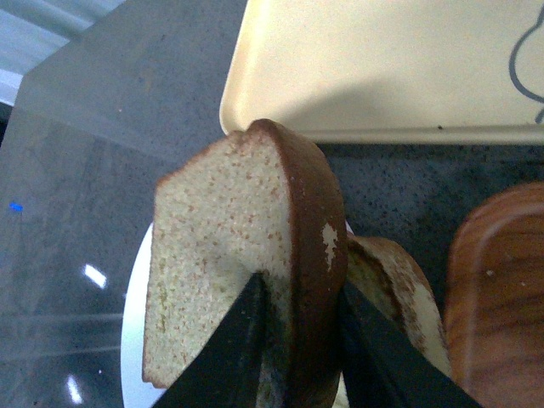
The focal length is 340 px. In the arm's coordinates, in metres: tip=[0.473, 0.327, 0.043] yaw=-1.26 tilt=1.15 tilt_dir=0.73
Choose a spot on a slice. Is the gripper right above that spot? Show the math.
Slice: pixel (217, 256)
Where the gripper would land: (298, 283)
Error right in the picture ≈ -0.026 m
Error up in the picture ≈ 0.010 m
Picture right, in the arm's axes = (cos(yaw), sin(yaw)) = (cos(-1.26), sin(-1.26)) = (0.306, -0.952)
Picture up, in the arm's axes = (-sin(yaw), cos(yaw)) = (0.952, 0.306)
Move = error right × picture right + error up × picture up = -0.026 × (0.306, -0.952) + 0.010 × (0.952, 0.306) = (0.002, 0.028) m
Goal = tip + move = (0.473, 0.327) + (0.002, 0.028) = (0.475, 0.355) m
Distance to move = √(0.002² + 0.028²) = 0.028 m
Lined up (within 0.02 m)? 0.028 ≥ 0.02, so no
